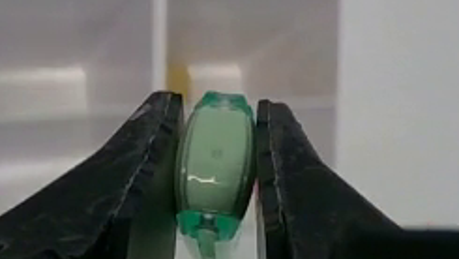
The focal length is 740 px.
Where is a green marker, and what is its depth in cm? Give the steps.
Pixel: (216, 162)
Endpoints: (177, 175), (251, 181)
Span in pixels = sqrt((251 - 177)**2 + (181 - 175)**2) = 74 px
True span ~ 1.1 cm
Distance = focal length * true span / span in pixels = 740 * 1.1 / 74 = 11.0 cm
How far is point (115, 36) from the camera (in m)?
0.35
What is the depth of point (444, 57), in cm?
53.3
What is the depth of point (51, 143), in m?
0.33
